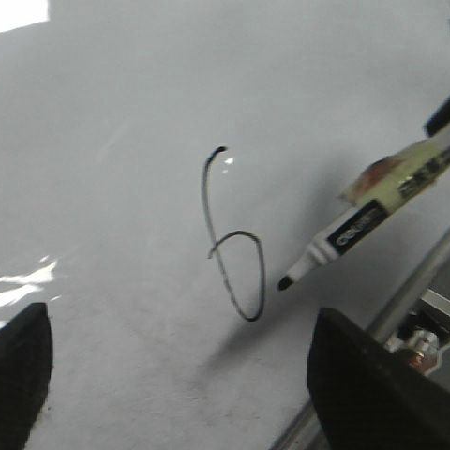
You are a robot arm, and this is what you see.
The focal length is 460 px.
The lateral move that lines the hand up with the marker @ x=396, y=178 is 4.3in to the right.
The marker @ x=396, y=178 lies ahead of the gripper tips, along the gripper axis, by 5.0in.
